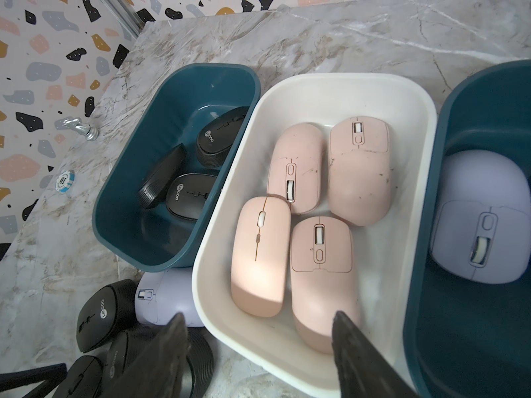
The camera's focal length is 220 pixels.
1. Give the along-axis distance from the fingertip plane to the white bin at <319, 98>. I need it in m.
0.203 m
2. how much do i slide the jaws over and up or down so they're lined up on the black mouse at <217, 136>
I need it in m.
Left 0.058 m, up 0.026 m
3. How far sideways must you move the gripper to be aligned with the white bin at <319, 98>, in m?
Right 0.063 m
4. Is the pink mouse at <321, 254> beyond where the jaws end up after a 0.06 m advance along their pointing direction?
Yes
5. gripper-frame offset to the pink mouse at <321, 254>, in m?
Right 0.052 m, down 0.040 m, forward 0.091 m
